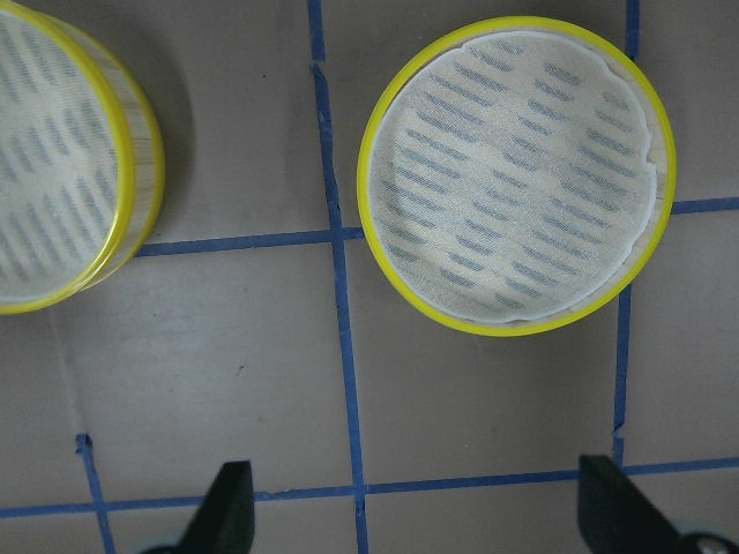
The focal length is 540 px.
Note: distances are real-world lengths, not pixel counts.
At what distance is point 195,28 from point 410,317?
282 millimetres

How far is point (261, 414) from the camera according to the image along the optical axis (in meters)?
0.479

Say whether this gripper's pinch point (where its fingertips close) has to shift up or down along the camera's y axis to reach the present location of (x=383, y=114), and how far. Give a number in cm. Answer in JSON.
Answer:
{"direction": "up", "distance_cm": 17.2}

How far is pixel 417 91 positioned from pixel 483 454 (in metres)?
0.318

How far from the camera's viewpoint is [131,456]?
19.29 inches

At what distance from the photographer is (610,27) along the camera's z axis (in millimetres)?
401

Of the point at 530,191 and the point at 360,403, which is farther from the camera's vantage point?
the point at 360,403

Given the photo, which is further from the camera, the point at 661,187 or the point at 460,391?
the point at 460,391

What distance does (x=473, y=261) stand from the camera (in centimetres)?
41.8

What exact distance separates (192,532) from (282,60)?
0.370 m

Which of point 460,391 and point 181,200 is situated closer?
point 181,200

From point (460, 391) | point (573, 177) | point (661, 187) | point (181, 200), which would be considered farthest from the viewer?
point (460, 391)

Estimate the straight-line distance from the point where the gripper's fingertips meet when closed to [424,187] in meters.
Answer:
0.276

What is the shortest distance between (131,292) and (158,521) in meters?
0.224

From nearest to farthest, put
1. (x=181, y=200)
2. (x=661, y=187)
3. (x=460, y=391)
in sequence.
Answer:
1. (x=661, y=187)
2. (x=181, y=200)
3. (x=460, y=391)

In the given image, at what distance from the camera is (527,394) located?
47.2 centimetres

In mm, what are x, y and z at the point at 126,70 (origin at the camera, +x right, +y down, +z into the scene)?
(-186, -157, 406)

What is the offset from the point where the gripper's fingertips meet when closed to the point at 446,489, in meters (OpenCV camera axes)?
(0.057, 0.139, 0.335)

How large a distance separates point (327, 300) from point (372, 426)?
0.123 meters

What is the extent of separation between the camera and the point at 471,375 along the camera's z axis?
46.9 cm

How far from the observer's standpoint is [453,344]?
462 mm

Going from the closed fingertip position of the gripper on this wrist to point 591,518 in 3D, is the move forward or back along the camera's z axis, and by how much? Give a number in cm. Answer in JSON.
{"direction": "back", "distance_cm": 2.3}

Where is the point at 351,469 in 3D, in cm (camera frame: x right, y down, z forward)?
(-1.9, 17.6, 49.1)

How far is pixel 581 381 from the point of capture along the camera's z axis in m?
0.469

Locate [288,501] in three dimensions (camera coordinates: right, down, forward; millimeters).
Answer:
(-78, 209, 500)

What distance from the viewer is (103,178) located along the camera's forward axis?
0.403m

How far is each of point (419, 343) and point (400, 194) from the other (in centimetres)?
13.4
